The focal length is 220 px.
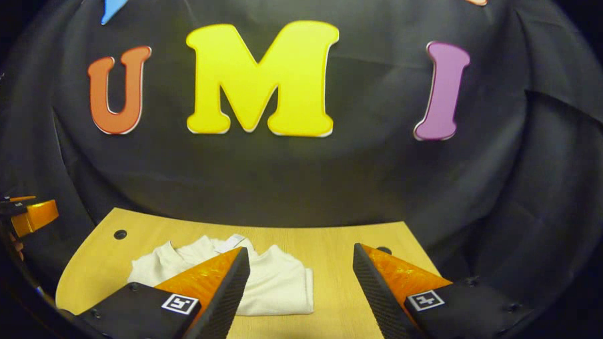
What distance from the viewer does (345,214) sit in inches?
25.13

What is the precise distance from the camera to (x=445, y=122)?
490 millimetres

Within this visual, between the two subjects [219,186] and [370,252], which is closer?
[370,252]

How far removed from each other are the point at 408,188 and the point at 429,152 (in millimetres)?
138

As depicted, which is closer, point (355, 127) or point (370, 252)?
point (370, 252)

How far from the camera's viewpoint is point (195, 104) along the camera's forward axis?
1.476 feet

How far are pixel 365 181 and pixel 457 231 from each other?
1.733 ft

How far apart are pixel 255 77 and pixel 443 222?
2.702 feet

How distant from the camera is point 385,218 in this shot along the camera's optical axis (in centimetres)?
65.5

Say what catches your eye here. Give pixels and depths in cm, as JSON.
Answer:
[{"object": "garment", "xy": [278, 286], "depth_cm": 44.3}]

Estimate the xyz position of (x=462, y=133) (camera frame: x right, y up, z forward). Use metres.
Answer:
(0.490, 0.117, 0.506)

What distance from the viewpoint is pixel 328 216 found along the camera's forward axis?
0.64 metres

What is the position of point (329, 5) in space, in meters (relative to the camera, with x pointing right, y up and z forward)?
(0.069, 0.443, 0.363)

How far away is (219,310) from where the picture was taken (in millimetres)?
70

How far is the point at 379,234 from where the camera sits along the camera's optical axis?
0.67 meters

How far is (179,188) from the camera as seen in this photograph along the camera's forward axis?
0.57 m

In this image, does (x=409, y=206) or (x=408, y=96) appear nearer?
(x=408, y=96)

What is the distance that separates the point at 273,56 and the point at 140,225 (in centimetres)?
76.8
